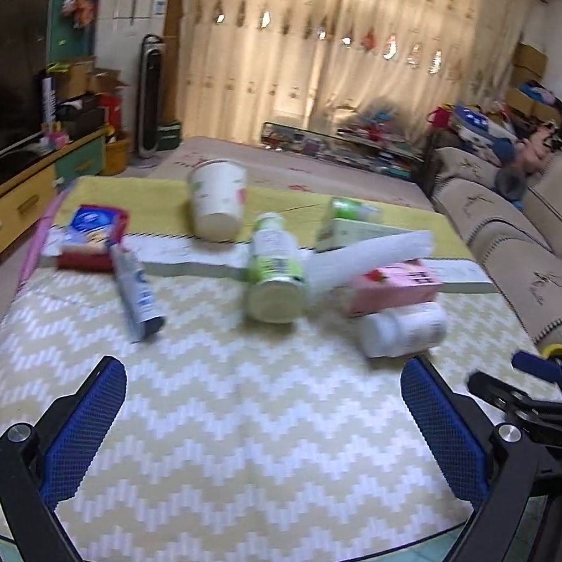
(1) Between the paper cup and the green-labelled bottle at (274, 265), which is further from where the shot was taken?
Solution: The paper cup.
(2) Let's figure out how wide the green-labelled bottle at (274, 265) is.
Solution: 5.2 centimetres.
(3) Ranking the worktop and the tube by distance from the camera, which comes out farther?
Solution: The tube.
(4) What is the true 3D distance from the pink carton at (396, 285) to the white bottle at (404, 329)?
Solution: 6.6 centimetres.
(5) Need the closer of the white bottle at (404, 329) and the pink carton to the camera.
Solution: The white bottle.
